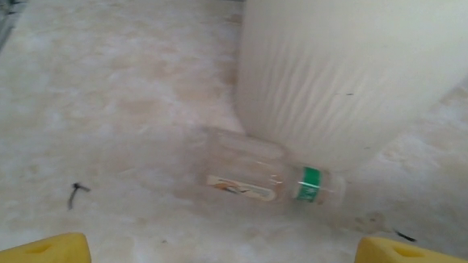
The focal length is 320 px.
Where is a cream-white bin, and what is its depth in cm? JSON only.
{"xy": [352, 48], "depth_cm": 23.7}
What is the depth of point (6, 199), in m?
0.350
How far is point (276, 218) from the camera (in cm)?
36.9
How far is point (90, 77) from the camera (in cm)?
46.1
